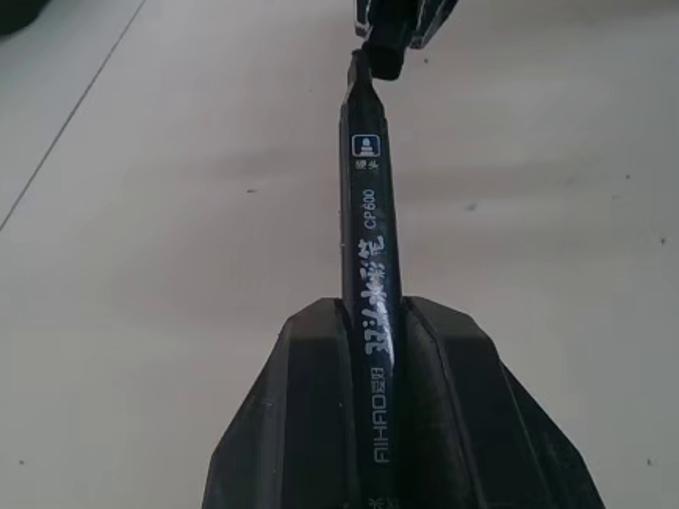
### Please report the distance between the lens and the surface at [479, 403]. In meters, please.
Its depth is about 0.067 meters.

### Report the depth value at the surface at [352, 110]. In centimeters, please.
Around 11.4 centimeters.

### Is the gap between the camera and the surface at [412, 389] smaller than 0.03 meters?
no

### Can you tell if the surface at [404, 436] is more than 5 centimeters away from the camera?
yes

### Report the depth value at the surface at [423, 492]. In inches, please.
Roughly 2.8 inches.

